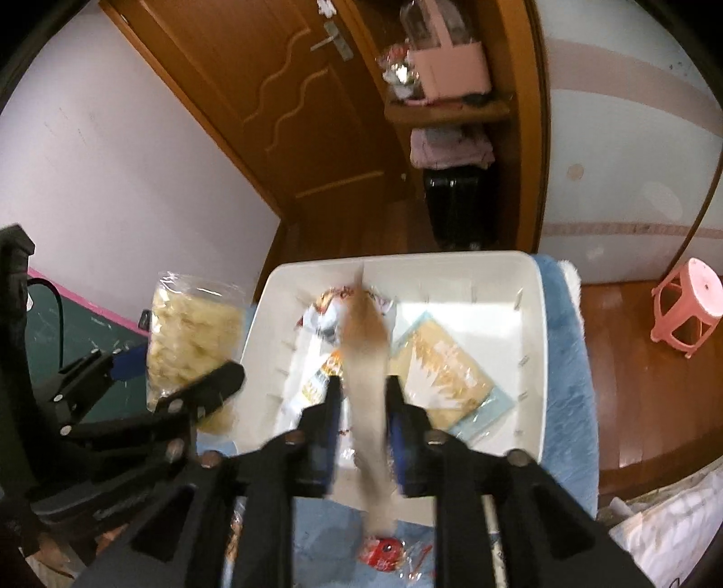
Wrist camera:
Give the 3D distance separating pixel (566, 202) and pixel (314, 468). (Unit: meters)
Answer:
0.788
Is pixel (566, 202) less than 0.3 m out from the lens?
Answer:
no
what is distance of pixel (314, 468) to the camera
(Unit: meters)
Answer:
0.071
